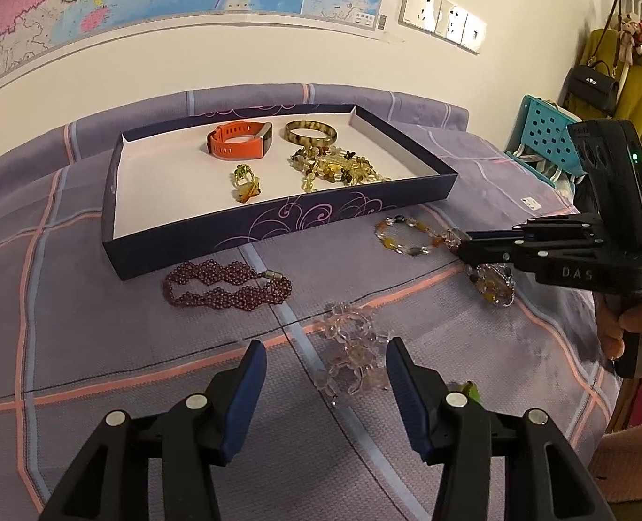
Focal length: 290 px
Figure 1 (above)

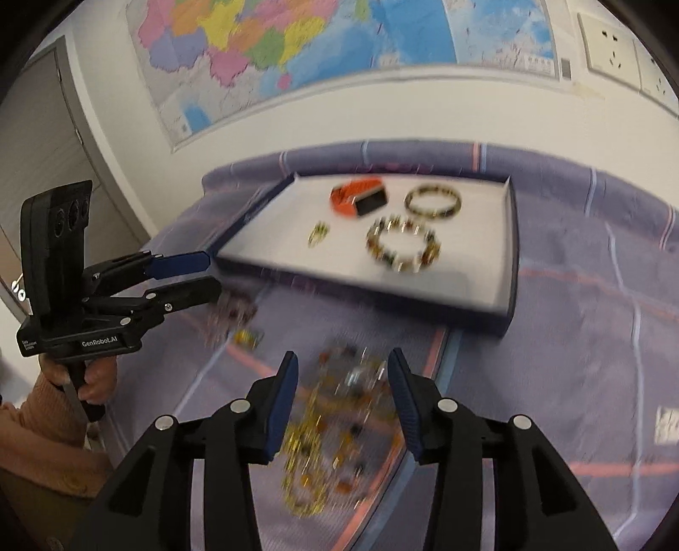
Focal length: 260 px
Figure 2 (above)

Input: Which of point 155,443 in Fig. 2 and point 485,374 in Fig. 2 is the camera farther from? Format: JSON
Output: {"estimate": "point 485,374 in Fig. 2"}
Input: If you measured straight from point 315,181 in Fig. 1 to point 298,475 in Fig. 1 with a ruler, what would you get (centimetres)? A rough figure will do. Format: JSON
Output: {"estimate_cm": 22}
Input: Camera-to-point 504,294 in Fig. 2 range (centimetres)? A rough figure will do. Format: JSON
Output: {"estimate_cm": 16}
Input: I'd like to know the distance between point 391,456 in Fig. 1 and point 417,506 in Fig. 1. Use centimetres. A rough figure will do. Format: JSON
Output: {"estimate_cm": 3}
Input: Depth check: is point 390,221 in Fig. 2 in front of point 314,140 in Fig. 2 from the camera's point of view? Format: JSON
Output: {"estimate": true}
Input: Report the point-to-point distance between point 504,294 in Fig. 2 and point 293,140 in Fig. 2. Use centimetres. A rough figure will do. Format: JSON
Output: {"estimate_cm": 43}
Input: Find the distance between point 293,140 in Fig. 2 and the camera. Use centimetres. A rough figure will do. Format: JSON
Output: {"estimate_cm": 41}
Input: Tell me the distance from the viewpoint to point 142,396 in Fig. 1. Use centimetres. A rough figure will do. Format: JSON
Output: {"estimate_cm": 10}
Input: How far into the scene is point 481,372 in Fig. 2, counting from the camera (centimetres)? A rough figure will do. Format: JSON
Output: {"estimate_cm": 14}
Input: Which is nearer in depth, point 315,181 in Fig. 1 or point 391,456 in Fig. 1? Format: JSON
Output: {"estimate": "point 391,456 in Fig. 1"}
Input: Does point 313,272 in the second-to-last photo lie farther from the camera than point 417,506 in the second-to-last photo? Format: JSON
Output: {"estimate": true}
